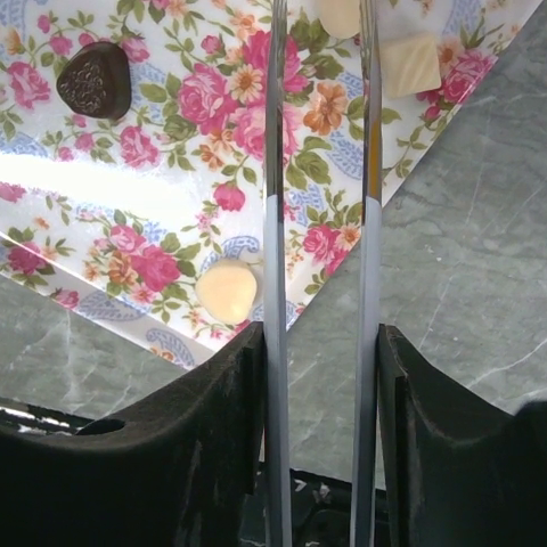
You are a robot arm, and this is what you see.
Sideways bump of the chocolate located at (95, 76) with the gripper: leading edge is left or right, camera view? left
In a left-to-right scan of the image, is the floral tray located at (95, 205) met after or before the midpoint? before
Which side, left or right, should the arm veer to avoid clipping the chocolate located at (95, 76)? right
